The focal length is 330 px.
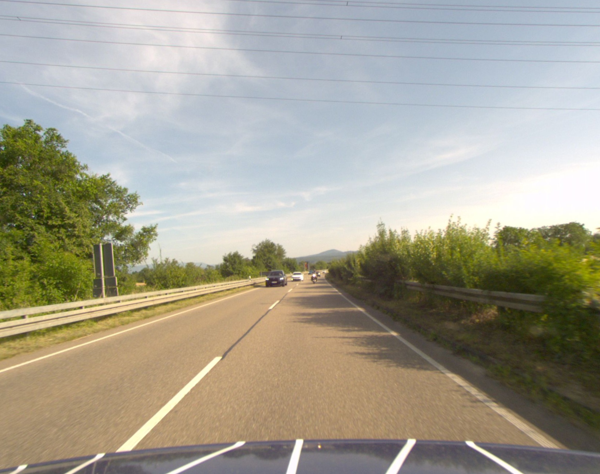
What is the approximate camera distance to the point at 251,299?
20352 millimetres

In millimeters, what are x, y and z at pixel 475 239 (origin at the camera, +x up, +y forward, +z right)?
(-94, 8923, 4713)

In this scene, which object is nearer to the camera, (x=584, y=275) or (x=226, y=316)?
(x=584, y=275)

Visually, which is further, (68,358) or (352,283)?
(352,283)

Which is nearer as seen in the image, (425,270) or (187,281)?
(425,270)

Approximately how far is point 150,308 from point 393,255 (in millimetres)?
10145

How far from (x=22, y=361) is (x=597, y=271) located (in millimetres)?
10551

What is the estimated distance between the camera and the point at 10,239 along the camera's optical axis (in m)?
23.2

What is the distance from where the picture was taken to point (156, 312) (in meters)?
13.9

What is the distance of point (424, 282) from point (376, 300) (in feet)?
17.2

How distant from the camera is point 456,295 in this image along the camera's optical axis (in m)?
8.12

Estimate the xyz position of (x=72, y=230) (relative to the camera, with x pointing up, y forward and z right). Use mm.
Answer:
(401, 27545, -18720)

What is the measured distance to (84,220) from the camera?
1150 inches

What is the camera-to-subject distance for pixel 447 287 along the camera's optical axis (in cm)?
854

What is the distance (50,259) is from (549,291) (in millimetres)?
18042

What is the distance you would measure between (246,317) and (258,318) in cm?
87

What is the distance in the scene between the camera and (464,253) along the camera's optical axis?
349 inches

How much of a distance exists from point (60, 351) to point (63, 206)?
25.1m

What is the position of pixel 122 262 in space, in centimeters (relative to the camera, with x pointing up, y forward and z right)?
(-263, 3229, -1735)

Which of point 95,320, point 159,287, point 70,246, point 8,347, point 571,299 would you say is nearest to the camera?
point 571,299

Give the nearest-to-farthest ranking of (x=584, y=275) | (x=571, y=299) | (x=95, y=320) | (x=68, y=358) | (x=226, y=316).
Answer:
(x=571, y=299), (x=584, y=275), (x=68, y=358), (x=95, y=320), (x=226, y=316)

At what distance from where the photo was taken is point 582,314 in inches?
171

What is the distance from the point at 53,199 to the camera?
27.9 m
